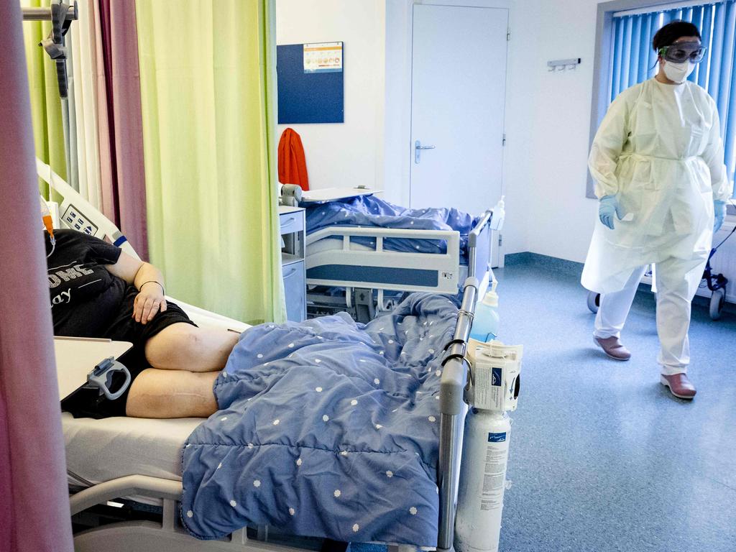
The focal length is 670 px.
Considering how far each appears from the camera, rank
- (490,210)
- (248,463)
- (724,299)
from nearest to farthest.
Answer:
(248,463) → (490,210) → (724,299)

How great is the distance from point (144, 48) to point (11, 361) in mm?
2306

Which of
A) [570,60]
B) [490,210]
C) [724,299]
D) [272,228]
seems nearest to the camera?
[272,228]

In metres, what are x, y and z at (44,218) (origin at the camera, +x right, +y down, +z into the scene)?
(-0.80, -0.14, 1.66)

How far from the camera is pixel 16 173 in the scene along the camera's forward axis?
2.91 feet

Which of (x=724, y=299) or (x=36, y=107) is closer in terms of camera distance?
(x=36, y=107)

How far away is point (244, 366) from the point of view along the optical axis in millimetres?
1908

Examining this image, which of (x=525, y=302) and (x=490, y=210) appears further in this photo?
(x=525, y=302)

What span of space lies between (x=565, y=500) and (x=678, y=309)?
1380 mm

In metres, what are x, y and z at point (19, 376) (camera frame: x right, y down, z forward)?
(-0.48, 0.14, 0.93)

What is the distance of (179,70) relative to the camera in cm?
289

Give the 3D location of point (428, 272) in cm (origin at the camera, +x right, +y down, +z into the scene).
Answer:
(30, -2, 332)

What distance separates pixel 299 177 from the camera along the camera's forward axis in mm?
5301

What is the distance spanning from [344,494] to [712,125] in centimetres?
273

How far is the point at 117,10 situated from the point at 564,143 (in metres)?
3.82

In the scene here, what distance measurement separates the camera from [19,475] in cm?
97

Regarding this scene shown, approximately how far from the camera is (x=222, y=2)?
9.06ft

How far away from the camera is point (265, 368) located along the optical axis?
1.83m

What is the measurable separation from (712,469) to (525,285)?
2893mm

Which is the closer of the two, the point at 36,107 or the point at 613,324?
the point at 36,107

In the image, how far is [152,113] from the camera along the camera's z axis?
2973 mm

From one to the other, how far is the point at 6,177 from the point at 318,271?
2635mm

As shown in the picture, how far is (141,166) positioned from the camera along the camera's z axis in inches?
120
